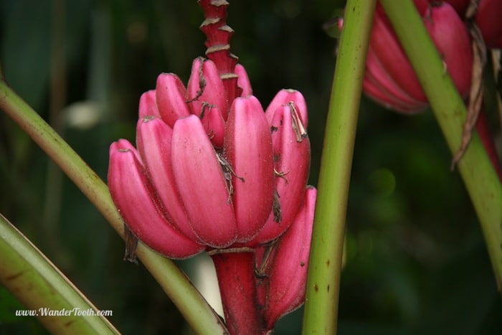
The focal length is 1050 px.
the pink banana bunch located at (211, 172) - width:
4.7 inches
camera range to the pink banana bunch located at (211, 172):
23.9 inches
